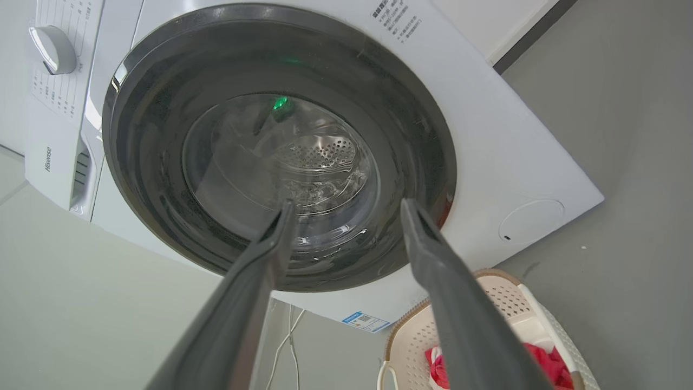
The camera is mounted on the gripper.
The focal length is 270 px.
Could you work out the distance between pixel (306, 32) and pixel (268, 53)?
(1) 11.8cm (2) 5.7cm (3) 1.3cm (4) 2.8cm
(2) 5.7cm
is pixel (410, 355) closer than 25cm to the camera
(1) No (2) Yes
(1) No
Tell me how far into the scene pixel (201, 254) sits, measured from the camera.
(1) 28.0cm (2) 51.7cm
(2) 51.7cm
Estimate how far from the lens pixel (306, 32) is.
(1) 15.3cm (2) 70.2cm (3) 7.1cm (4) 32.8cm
(4) 32.8cm
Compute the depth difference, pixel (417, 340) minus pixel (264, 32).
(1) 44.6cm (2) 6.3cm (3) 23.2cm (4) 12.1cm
(3) 23.2cm
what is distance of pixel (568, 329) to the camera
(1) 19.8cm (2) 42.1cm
(2) 42.1cm
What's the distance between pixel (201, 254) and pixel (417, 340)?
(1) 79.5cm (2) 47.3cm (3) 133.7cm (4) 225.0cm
(2) 47.3cm
